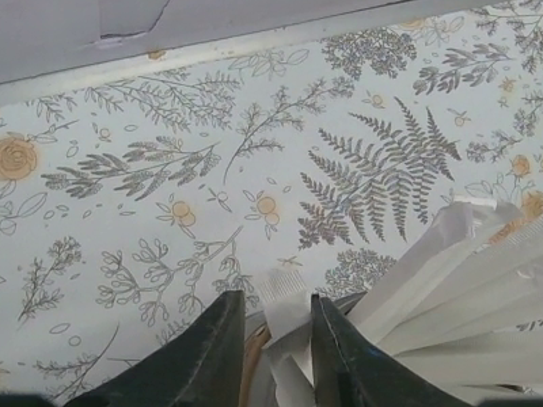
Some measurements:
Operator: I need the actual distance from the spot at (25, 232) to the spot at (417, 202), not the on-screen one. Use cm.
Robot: 27cm
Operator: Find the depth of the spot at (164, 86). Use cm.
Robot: 36cm
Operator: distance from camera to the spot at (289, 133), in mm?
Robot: 382mm
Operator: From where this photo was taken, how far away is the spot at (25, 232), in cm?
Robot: 31cm
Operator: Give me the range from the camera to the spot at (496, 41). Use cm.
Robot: 46cm
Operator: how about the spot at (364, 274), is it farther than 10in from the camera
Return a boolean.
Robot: true
